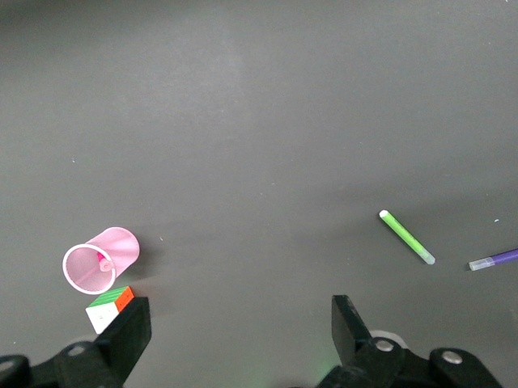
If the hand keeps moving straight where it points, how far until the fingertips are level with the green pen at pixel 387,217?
Around 37.3 cm to go.
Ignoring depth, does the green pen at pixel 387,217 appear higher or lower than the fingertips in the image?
The green pen at pixel 387,217 is higher in the image.
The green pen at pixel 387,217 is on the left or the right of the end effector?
Looks like right.
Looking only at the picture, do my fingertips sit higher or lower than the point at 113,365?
In the picture, the fingertips appear higher than the point at 113,365.
